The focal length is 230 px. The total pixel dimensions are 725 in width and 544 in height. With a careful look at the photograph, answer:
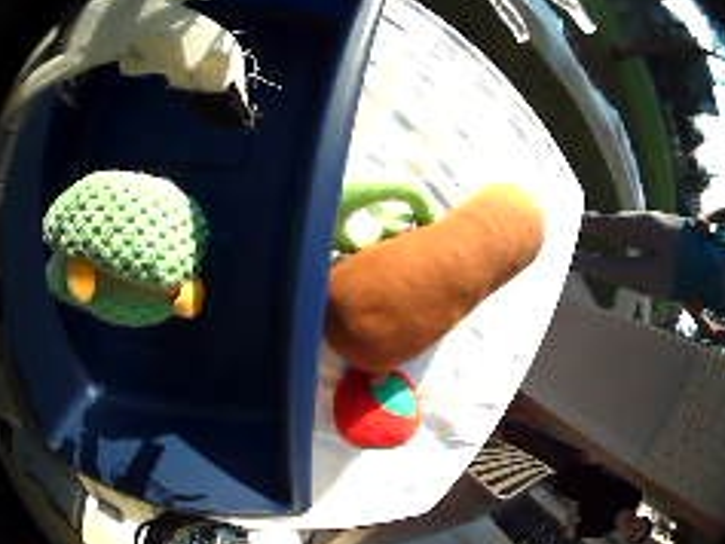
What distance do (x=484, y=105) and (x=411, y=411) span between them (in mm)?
315

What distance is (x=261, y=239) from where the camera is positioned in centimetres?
15.8

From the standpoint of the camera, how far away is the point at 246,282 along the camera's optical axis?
160 mm

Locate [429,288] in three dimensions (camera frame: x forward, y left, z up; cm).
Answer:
(12.2, -3.7, -0.9)

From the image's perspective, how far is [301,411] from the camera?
92mm

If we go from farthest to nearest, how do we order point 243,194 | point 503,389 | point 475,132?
1. point 503,389
2. point 475,132
3. point 243,194

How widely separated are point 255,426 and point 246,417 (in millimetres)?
13

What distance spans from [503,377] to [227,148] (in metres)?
0.424

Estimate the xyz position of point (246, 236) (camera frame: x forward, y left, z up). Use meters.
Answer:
(0.155, 0.084, 0.025)

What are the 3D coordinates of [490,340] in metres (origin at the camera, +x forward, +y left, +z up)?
(0.262, -0.165, -0.089)

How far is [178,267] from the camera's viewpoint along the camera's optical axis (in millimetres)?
89

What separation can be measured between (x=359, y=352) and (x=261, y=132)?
0.165 metres

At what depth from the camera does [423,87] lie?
17.7 centimetres

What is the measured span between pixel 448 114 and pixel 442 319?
0.651 feet

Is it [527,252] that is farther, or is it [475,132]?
[475,132]

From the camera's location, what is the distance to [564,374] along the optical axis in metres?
1.104

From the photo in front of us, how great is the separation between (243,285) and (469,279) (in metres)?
0.155

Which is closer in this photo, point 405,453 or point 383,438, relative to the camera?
point 383,438

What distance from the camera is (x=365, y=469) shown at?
23.7cm

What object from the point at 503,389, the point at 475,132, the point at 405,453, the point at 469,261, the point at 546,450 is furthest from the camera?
the point at 546,450

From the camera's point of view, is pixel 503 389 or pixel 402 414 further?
pixel 503 389

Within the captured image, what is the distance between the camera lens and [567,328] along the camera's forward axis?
1.218 m

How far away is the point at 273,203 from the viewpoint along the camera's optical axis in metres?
0.156
